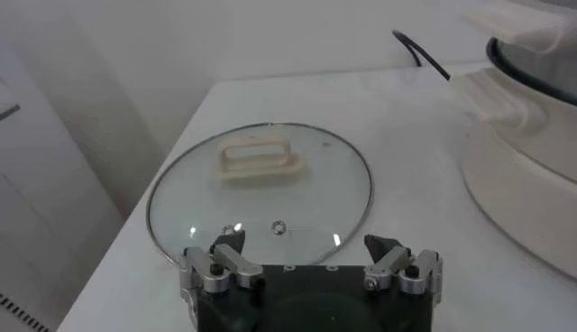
What is the distance between the camera and the surface at (179,146) in centimetres? Digits only.
=> 46.5
Depth of the surface at (176,316) from the viewer in centimetres? Digits only.
=> 25.8
Can you measure the surface at (179,146) to the surface at (164,213) in centimetres? Digits only.
=> 14.7
The surface at (68,161) — depth in centimetres? Digits only.
=> 58.2
Identify the one closer to the camera: the surface at (45,210) or the surface at (124,135).
=> surface at (45,210)
What's the range from the camera to the surface at (164,213) in centimetres? Digits only.
=> 34.8
